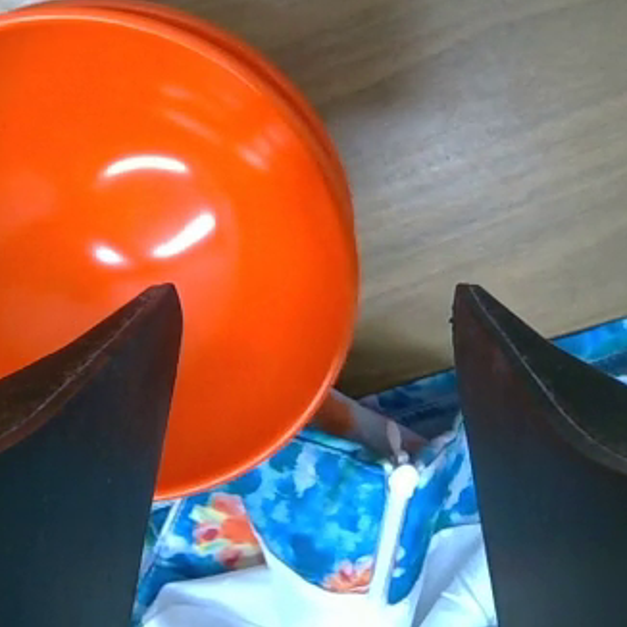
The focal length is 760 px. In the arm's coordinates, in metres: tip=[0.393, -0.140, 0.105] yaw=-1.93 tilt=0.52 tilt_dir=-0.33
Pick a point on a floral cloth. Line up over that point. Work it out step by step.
Floral cloth: at (310, 506)
Where the gripper would land: (316, 264)
Gap right in the image ~ -0.005 m
Gap up in the image ~ -0.090 m
Image right, in the arm's axes = (cos(yaw), sin(yaw)) = (cos(-1.93), sin(-1.93)) = (-0.352, -0.936)
Image up, in the arm's axes = (-sin(yaw), cos(yaw)) = (0.936, -0.352)
Move = gap right * image right + gap up * image up = -0.005 * (-0.352, -0.936) + (-0.090) * (0.936, -0.352) = (-0.082, 0.036) m
Target = tip + move = (0.393, -0.140) + (-0.082, 0.036) = (0.311, -0.104) m
Length of the move = sqrt((-0.082)**2 + 0.036**2) = 0.090 m
Already lined up (within 0.02 m)? 0.090 >= 0.02, so no
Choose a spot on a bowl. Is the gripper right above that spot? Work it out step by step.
Bowl: at (58, 160)
Where the gripper would land: (316, 264)
Gap right in the image ~ -0.066 m
Gap up in the image ~ 0.015 m
Image right, in the arm's axes = (cos(yaw), sin(yaw)) = (cos(-1.93), sin(-1.93)) = (-0.352, -0.936)
Image up, in the arm's axes = (-sin(yaw), cos(yaw)) = (0.936, -0.352)
Move = gap right * image right + gap up * image up = -0.066 * (-0.352, -0.936) + 0.015 * (0.936, -0.352) = (0.037, 0.056) m
Target = tip + move = (0.393, -0.140) + (0.037, 0.056) = (0.430, -0.084) m
Length of the move = sqrt(0.037**2 + 0.056**2) = 0.067 m
Lined up (within 0.02 m)? 0.067 >= 0.02, so no
